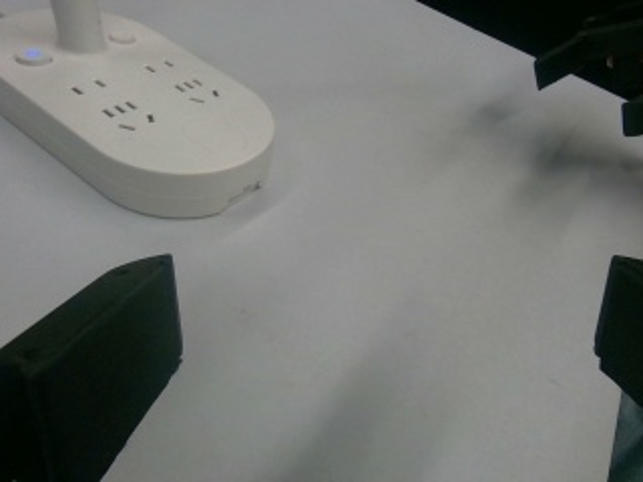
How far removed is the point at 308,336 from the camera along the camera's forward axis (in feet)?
0.646

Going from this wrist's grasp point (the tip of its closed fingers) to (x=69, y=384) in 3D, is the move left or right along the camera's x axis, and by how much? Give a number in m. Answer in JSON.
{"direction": "left", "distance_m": 0.051}

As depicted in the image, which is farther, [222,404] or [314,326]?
[314,326]

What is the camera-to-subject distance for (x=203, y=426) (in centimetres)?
16.3

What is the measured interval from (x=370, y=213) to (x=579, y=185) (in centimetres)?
19.7

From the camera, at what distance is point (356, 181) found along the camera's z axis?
11.03 inches

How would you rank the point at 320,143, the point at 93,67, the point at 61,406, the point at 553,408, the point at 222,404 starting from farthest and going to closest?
the point at 320,143, the point at 93,67, the point at 553,408, the point at 222,404, the point at 61,406

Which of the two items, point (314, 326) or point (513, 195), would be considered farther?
point (513, 195)

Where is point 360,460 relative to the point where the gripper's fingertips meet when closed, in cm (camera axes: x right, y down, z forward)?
(-0.1, 7.7, 5.3)

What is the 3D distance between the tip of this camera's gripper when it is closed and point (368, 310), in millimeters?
105

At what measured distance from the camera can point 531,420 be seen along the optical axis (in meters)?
0.191

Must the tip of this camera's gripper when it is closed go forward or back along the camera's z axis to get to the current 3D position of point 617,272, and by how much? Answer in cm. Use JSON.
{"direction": "back", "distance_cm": 3.5}

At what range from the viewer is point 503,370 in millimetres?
206

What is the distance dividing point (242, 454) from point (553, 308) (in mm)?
185

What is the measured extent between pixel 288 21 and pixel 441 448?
39.4 cm

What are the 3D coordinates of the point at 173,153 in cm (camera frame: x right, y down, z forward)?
(-7.0, -4.2, 21.2)

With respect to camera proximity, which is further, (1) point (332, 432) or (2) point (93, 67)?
(2) point (93, 67)

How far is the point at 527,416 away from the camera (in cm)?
19.2

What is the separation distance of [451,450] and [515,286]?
0.111 meters

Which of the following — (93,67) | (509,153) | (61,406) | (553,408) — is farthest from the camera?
(509,153)

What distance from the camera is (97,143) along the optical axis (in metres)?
0.207

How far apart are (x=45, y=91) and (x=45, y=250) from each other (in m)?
0.084

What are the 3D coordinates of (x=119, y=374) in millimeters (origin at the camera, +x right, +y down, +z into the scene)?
(-32, 21, 71)

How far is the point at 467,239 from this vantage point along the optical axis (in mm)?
264

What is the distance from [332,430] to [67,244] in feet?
0.471

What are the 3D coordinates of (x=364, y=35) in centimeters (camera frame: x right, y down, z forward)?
(4.5, -21.0, 44.3)

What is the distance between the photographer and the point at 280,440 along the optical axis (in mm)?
165
